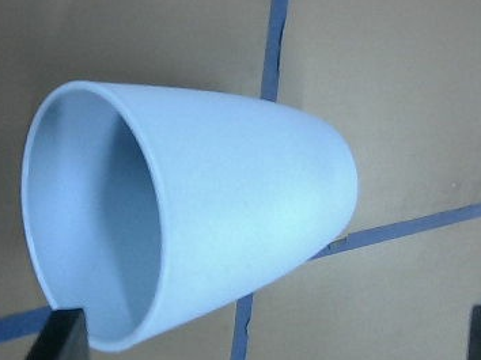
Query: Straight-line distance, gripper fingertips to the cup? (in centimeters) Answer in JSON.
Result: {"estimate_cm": 4.1}
